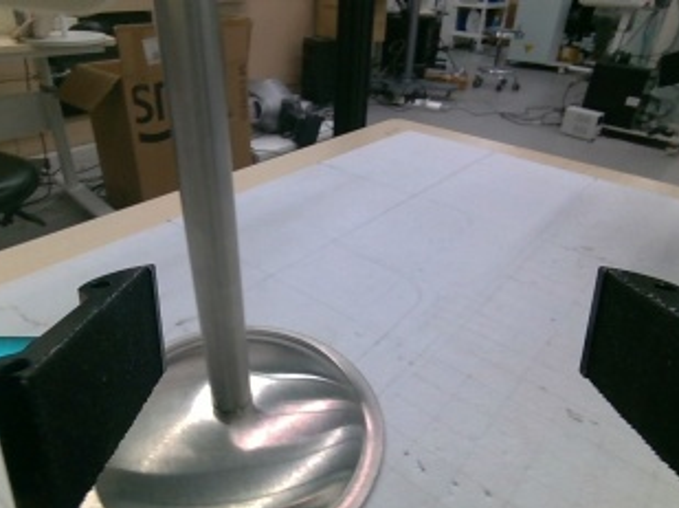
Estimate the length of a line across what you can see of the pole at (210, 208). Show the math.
Physical size ~ 1.9 cm
Edge pixels: (182, 212), (234, 205)
Size in the image = sqrt((234 - 182)**2 + (212 - 205)**2) = 52 px
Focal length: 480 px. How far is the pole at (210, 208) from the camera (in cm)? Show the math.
Distance = focal length * physical size / size in the image = 480 * 1.9 / 52 = 17.5 cm
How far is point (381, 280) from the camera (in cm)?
35.6
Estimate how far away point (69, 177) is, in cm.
186.3
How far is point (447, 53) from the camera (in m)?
4.308
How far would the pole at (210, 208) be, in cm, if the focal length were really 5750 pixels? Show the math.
Distance = focal length * physical size / size in the image = 5750 * 1.9 / 52 = 210.1 cm
